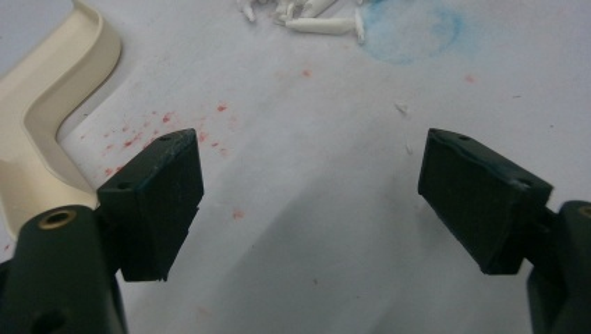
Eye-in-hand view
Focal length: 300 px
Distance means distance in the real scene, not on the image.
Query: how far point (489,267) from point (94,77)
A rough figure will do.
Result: The distance is about 9 in.
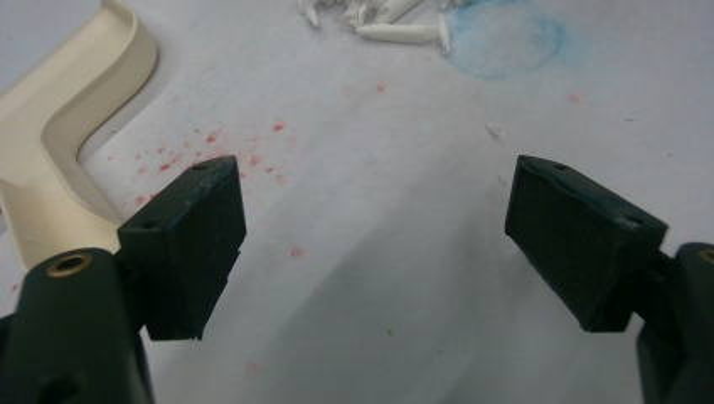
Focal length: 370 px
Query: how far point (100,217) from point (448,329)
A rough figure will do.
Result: The distance is about 5 in.
